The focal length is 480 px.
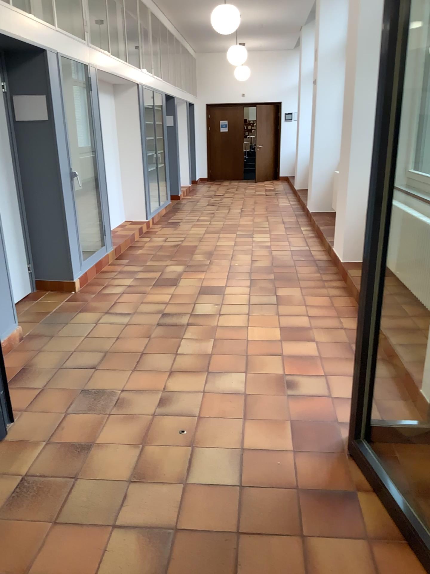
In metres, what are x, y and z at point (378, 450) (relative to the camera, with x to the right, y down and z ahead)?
(0.80, 0.83, 2.31)

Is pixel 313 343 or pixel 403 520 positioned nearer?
pixel 403 520

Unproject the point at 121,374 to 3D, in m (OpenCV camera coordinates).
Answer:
(-0.60, 0.60, 3.07)

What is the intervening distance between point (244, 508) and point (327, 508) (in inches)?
13.3

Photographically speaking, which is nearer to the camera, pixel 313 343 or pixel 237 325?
pixel 313 343

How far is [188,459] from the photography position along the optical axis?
226cm

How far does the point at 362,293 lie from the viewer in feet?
6.76

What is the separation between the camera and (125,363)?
3213mm

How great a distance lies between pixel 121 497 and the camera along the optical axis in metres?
2.03

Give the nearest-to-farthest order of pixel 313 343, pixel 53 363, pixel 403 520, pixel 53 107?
pixel 403 520 → pixel 53 363 → pixel 313 343 → pixel 53 107

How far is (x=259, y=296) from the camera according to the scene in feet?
14.6

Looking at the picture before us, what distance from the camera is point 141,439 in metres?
2.42

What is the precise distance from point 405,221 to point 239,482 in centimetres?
291

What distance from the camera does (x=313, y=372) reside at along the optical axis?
10.0 ft

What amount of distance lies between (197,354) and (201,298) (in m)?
1.14

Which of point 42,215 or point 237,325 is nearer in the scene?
point 237,325

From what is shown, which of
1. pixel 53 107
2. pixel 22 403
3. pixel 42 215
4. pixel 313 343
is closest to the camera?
pixel 22 403

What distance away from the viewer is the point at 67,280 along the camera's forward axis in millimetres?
4703

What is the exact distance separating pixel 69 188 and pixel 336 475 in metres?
3.50

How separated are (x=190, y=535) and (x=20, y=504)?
750 mm

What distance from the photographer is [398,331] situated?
11.2ft

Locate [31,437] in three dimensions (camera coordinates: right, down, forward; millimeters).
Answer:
(-935, 800, 2436)

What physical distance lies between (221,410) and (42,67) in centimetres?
331
